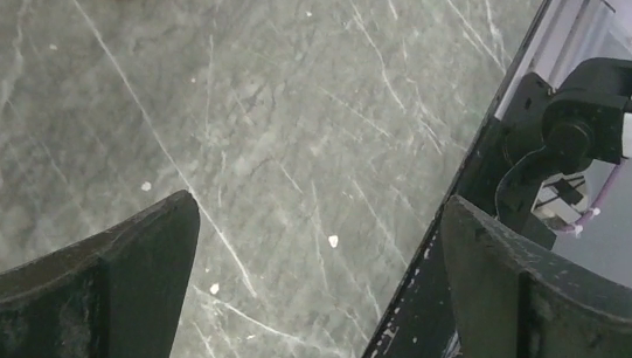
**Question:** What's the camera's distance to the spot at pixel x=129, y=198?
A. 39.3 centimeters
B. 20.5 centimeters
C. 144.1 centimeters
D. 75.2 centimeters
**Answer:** A.

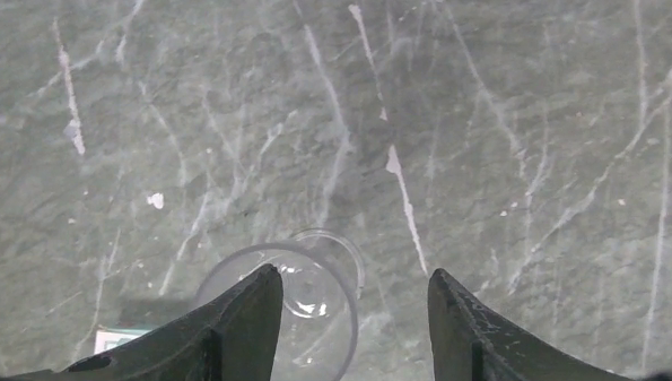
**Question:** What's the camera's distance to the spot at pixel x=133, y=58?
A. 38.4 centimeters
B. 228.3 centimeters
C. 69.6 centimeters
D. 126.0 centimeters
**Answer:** A.

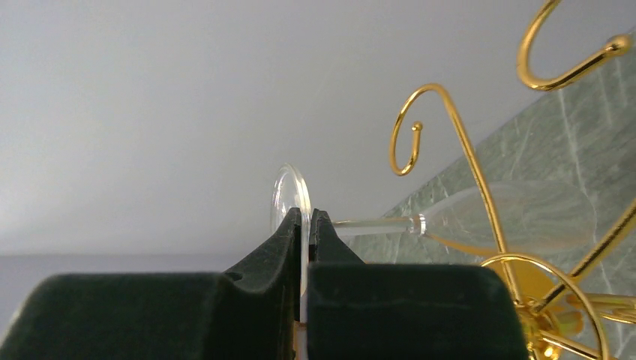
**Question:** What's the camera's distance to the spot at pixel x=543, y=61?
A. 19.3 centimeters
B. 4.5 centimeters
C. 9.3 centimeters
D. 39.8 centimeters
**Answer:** D.

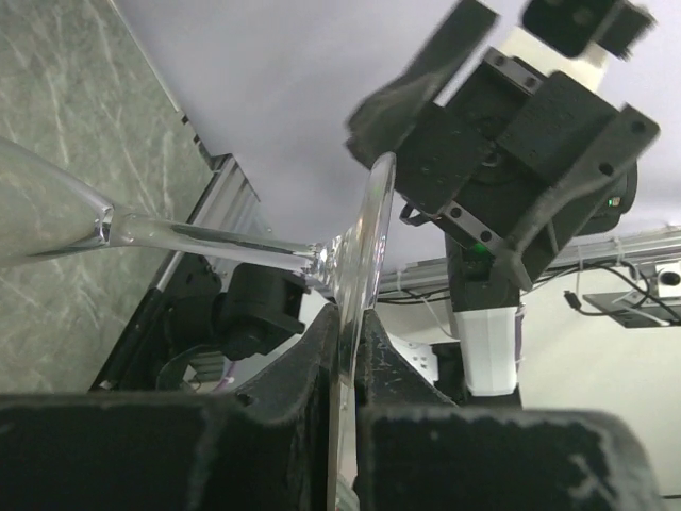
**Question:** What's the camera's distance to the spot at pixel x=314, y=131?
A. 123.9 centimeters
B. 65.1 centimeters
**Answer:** B.

